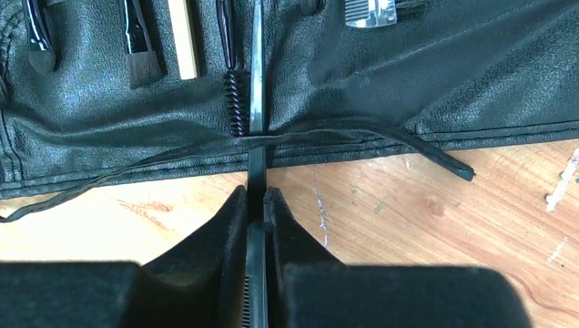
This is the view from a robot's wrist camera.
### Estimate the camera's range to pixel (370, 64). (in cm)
Roughly 12.9 centimeters.

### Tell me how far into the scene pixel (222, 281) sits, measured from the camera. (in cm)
Roughly 6.7 centimeters.

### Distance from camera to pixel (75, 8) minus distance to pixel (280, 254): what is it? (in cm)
Roughly 4.6 centimeters.

